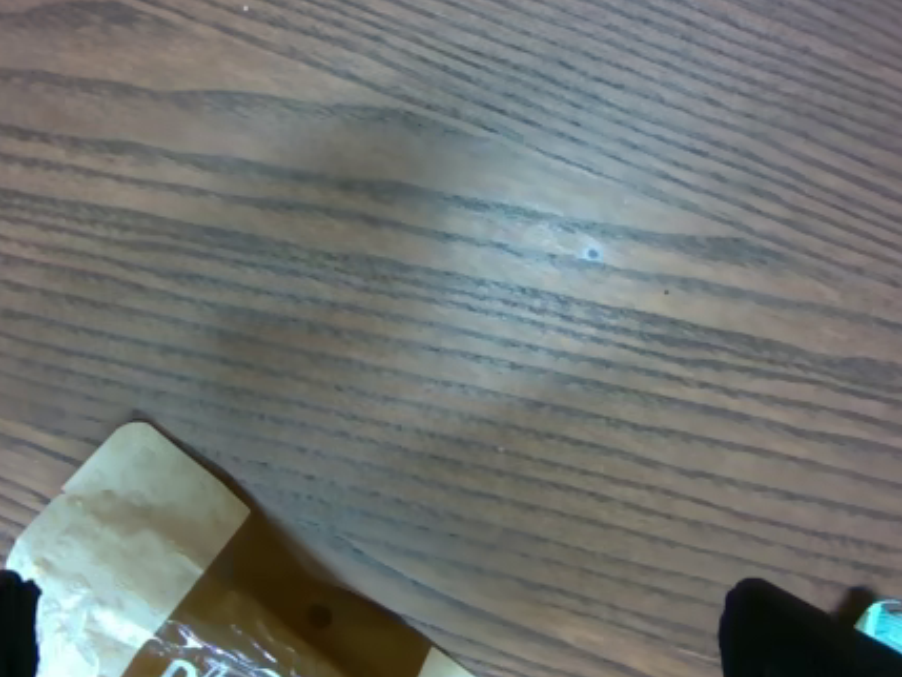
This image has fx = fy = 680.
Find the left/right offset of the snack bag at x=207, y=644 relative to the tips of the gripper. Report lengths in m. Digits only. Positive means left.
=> +0.050
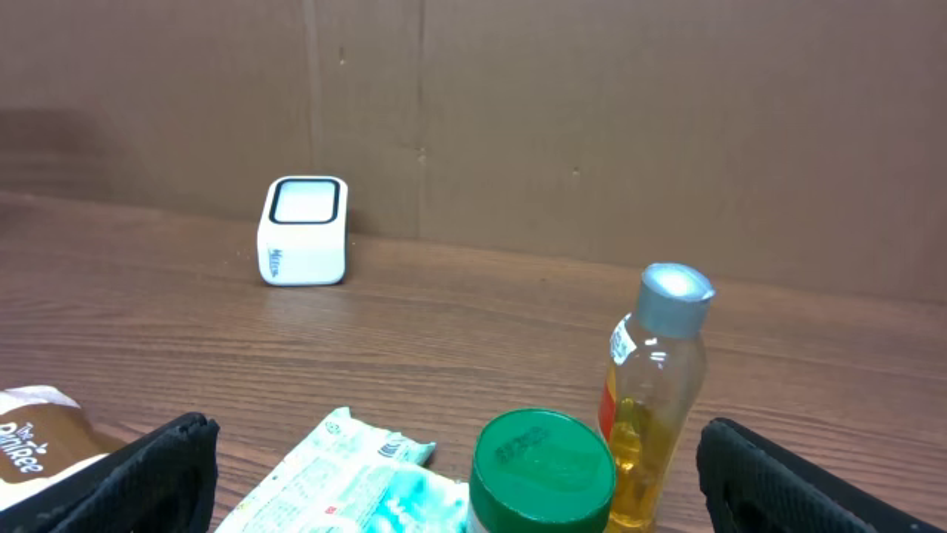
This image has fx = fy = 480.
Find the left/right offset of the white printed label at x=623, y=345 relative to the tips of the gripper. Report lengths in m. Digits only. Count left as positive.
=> -0.073
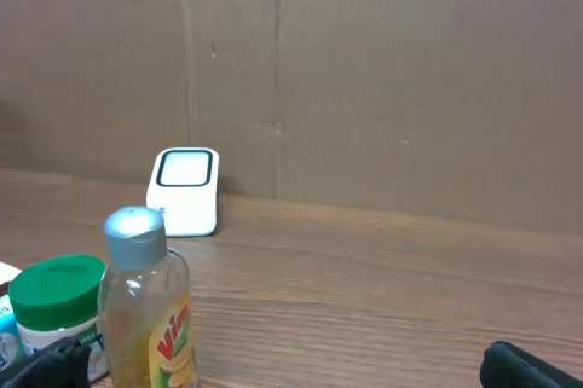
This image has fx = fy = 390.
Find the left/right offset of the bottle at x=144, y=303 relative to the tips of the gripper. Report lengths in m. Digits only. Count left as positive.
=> +0.083
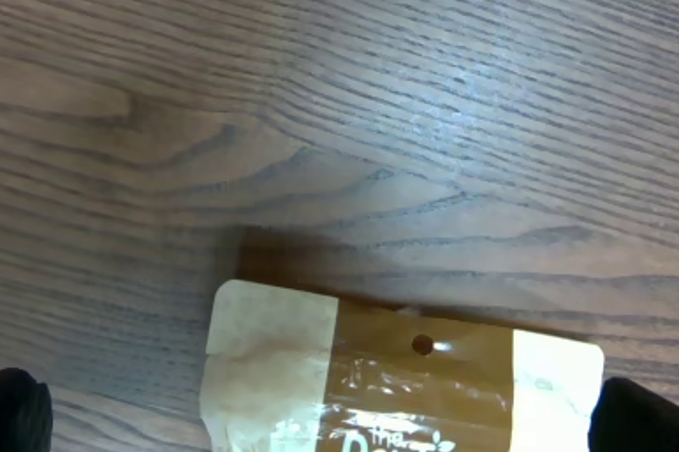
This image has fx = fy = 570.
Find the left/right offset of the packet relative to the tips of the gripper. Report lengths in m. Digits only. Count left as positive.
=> -0.024
